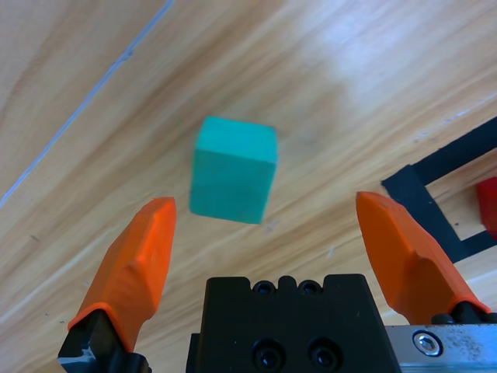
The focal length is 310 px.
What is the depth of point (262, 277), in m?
0.253
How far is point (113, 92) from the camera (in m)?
0.170
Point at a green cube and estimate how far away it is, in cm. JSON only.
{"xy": [235, 159], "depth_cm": 14.4}
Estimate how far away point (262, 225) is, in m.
0.220
